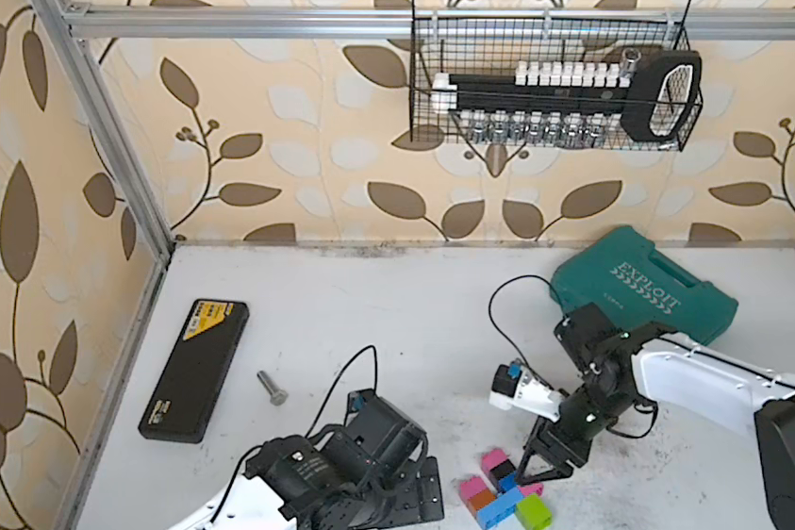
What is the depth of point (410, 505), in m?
0.711
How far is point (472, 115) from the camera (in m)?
0.872
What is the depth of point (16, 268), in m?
0.868
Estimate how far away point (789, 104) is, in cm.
104.8
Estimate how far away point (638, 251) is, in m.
1.160
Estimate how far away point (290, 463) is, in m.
0.560
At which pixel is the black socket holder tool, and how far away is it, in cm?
(654, 96), 85.3 cm
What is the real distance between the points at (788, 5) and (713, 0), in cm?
10.3
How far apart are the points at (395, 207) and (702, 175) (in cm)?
51.5
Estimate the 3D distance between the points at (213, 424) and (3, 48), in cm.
55.1
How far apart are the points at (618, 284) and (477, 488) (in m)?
0.410
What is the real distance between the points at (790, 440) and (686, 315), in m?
0.573
